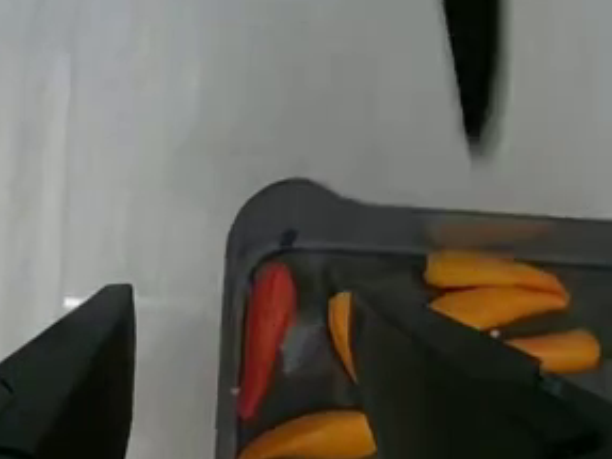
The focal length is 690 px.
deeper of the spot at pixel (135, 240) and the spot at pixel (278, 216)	the spot at pixel (135, 240)
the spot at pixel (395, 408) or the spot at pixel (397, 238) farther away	the spot at pixel (397, 238)
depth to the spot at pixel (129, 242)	0.275 m
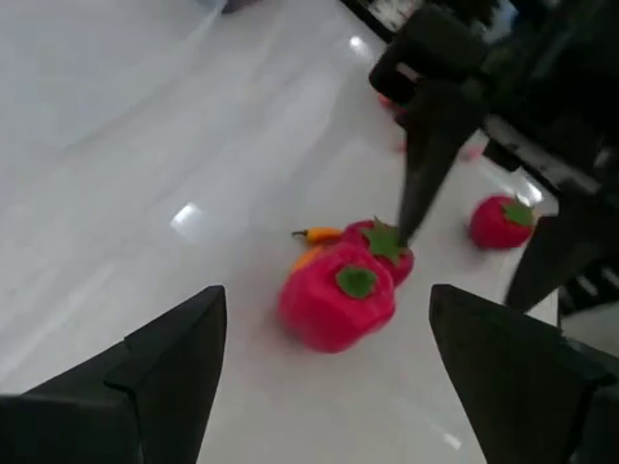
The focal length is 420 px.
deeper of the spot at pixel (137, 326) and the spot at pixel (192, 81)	the spot at pixel (192, 81)
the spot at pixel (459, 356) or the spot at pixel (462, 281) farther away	the spot at pixel (462, 281)
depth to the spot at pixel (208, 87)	0.408 m
